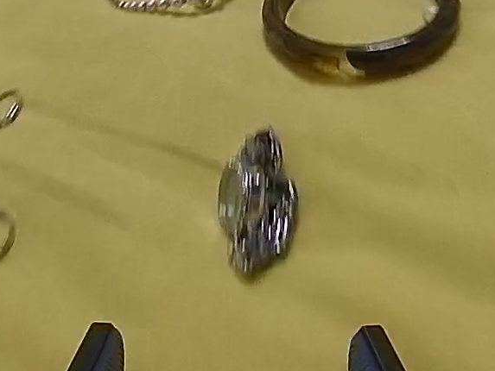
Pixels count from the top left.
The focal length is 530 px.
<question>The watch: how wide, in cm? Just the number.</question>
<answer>2.5</answer>
